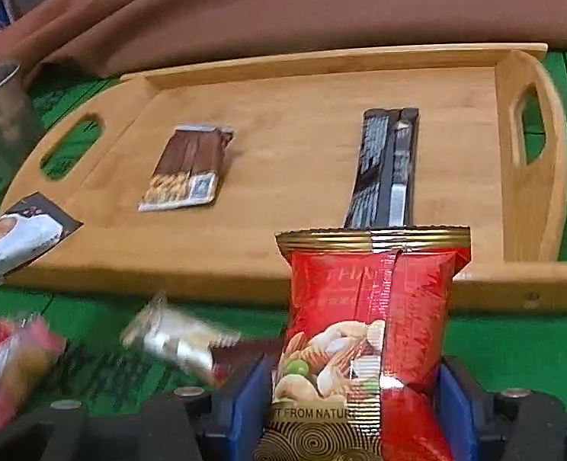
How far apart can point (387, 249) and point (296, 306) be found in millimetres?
28

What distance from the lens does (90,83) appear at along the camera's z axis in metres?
0.61

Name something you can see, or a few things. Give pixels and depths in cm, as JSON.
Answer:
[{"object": "red nut pouch", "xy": [373, 322], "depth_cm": 13.3}]

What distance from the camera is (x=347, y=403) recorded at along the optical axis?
0.396ft

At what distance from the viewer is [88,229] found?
1.182ft

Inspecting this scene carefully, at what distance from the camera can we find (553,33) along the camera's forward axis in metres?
0.42

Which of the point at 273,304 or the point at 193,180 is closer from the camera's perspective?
the point at 273,304

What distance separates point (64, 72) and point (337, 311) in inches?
23.91

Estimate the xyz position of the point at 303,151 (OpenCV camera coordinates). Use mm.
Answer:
(13, -52, 371)

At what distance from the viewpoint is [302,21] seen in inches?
19.82

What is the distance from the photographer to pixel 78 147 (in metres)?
0.49

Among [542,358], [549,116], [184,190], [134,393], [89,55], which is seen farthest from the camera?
[89,55]

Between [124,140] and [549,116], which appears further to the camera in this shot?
[124,140]

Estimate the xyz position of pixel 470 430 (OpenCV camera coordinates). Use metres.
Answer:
(0.033, 0.036, 0.093)

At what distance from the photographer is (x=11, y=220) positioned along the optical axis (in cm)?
23.7

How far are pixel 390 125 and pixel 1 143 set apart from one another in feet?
1.04

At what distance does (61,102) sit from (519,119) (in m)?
0.48

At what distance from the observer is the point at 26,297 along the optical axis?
337 millimetres
